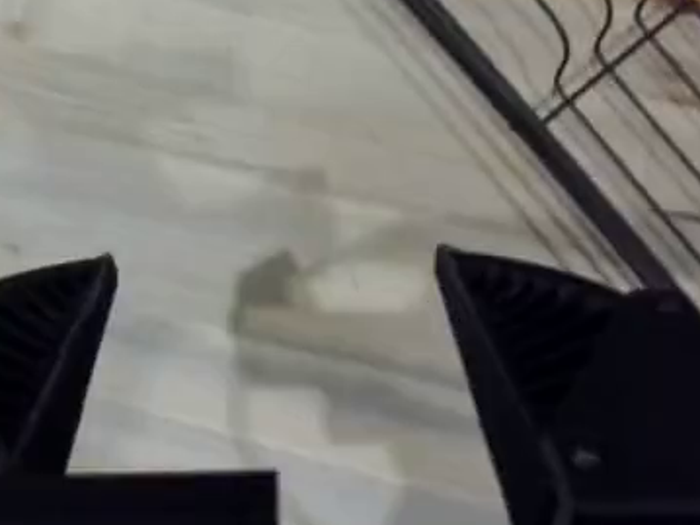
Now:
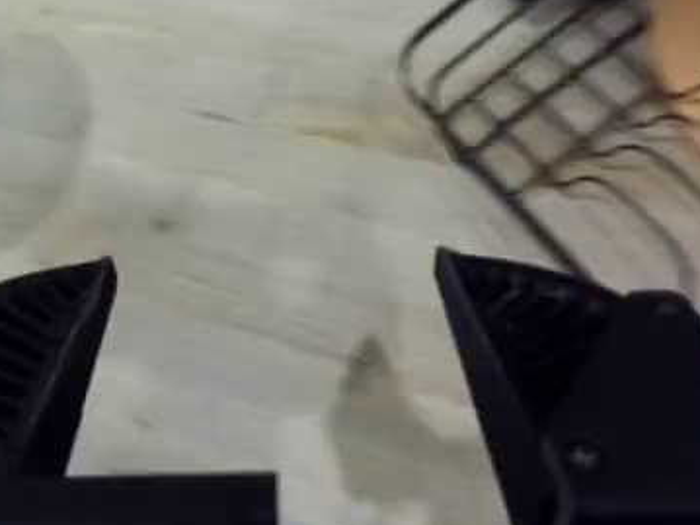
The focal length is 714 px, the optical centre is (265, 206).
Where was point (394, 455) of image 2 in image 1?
[283, 253]
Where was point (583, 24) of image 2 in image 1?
out of view
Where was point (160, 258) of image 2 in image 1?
[18, 68]
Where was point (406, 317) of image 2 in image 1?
[291, 114]
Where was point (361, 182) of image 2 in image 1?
out of view
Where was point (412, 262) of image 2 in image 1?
[295, 56]
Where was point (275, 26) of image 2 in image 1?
out of view
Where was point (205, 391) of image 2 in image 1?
[83, 207]
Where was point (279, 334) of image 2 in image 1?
[158, 142]
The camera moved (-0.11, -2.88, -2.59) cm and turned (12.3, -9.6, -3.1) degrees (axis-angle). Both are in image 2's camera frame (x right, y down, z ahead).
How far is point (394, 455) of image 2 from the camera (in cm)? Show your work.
Match in image 1: (283, 253)
Lens distortion: small
Corrected for the turn = (283, 253) rotated by (-12.3, 9.6, 3.1) degrees = (401, 419)
Disparity in y = 419 − 455 = -36 px
Pixels from centre = 419 − 206 = 213 px
Depth = (focal length × move down − pixels from centre × move ahead) / disparity = (714 × (-2.88) − 213 × (-2.59)) / (-36) = (-2056.32 − (-551.67)) / (-36) = -1504.65 / (-36) = 41.8 cm
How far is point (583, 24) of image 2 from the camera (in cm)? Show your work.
Match in image 1: out of view, so can't triangulate
Depth by eye ≈ 44.7 cm
